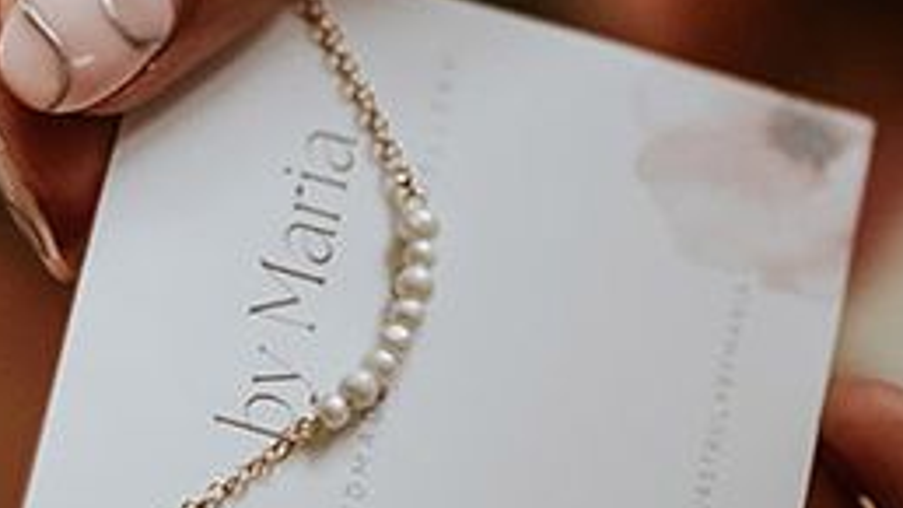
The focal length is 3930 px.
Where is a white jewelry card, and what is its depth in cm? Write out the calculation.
Location: (512, 373)
Edges: (64, 352), (834, 331)
Size in the image = √((834 − 64)² + (352 − 331)²) = 770 px
Physical size ≈ 6.2 cm
Distance from the camera = focal length × physical size ÷ size in the image = 3930 × 6.2 ÷ 770 = 31.6 cm
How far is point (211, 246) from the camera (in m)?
0.315
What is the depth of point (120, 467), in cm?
31.0
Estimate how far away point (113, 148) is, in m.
0.316
